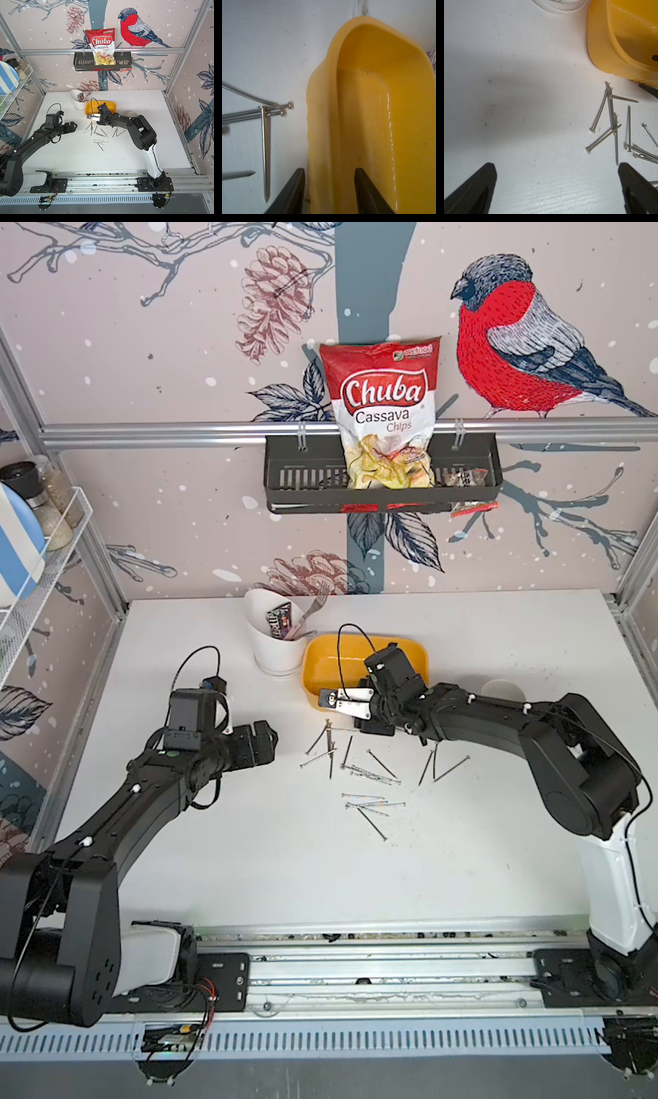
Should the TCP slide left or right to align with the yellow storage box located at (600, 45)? right
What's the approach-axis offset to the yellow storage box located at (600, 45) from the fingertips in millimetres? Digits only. 133
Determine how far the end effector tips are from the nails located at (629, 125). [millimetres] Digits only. 181
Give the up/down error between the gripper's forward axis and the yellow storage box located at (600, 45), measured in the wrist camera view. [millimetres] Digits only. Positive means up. +60
